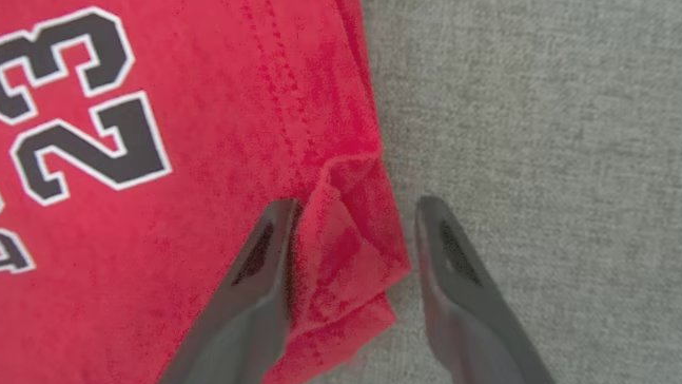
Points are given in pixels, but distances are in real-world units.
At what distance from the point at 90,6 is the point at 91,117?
0.023 metres

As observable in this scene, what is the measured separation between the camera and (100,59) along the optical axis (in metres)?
0.107

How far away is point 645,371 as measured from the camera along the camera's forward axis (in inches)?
4.16

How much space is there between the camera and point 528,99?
0.334 ft

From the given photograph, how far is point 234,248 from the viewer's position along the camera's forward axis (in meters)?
0.109

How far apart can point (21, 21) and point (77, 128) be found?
25mm

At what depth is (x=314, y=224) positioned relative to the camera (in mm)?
99

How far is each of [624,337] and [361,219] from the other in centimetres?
6.0

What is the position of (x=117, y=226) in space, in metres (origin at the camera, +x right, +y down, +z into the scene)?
(-0.047, 0.007, 0.112)

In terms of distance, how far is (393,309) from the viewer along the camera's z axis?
111mm

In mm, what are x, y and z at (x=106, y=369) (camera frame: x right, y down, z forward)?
(-50, 38, 116)

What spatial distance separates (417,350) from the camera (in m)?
0.112

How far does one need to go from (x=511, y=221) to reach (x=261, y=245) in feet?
0.166

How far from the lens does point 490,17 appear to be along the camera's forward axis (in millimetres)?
101

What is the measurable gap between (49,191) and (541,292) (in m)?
0.105

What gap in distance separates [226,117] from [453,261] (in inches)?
2.11

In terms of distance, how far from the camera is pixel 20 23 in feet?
0.352

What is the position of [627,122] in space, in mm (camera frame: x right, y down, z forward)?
(58, -14, 100)
